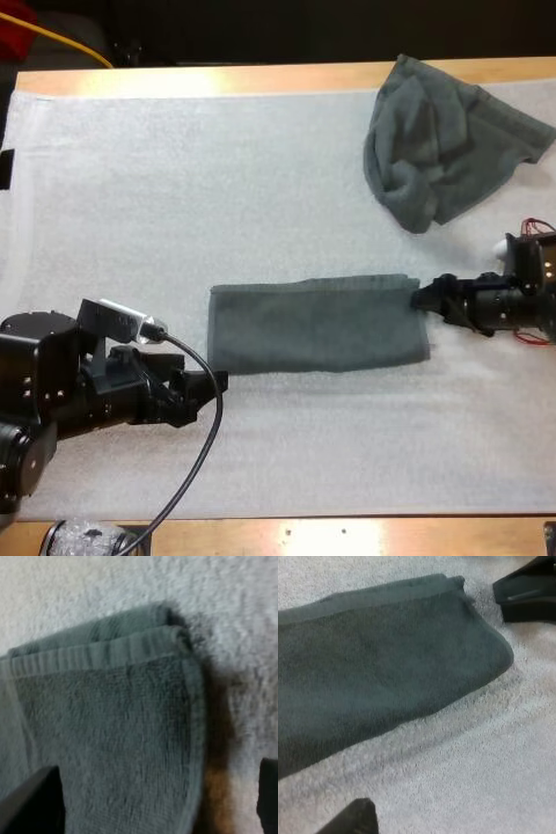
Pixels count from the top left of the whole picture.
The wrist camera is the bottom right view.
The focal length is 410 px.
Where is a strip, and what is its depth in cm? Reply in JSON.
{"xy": [361, 673], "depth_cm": 37.8}
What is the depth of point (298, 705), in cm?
34.0
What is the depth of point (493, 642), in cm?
47.1
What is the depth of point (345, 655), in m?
0.38
